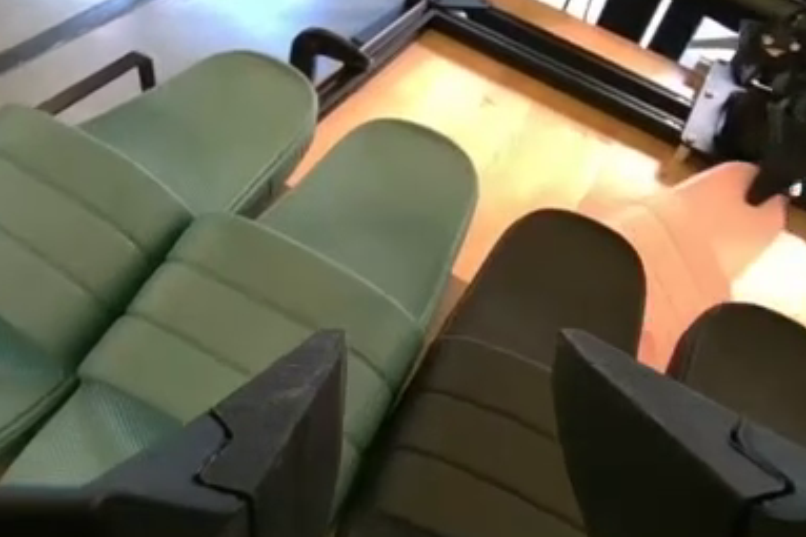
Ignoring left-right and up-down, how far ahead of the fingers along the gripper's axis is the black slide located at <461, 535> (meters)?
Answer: 0.057 m
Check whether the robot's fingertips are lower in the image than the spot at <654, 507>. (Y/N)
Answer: N
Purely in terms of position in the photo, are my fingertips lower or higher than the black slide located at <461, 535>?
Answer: higher
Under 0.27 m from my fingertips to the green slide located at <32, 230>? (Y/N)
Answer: Y
